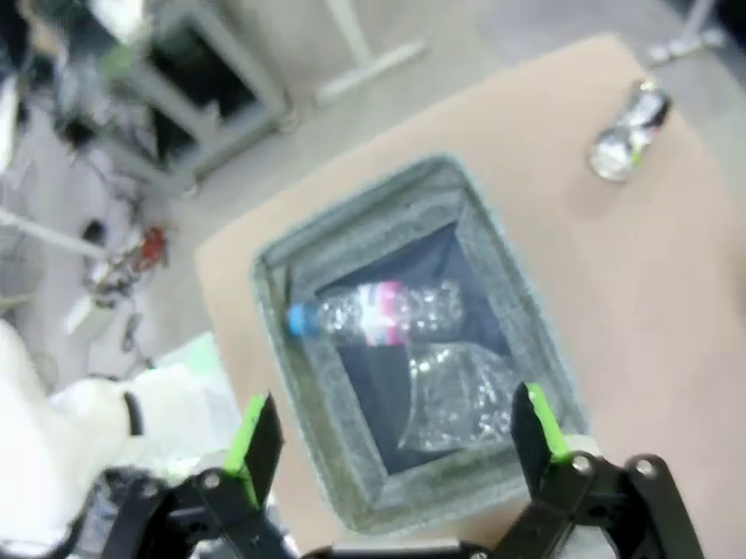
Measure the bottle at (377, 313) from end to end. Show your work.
Actual size ≈ 17.1 cm
Edge pixels: (287, 313), (463, 313)
Size in the image = 463 − 287 = 176 px
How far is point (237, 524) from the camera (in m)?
0.08
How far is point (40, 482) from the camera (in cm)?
28.0
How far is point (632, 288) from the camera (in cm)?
35.5
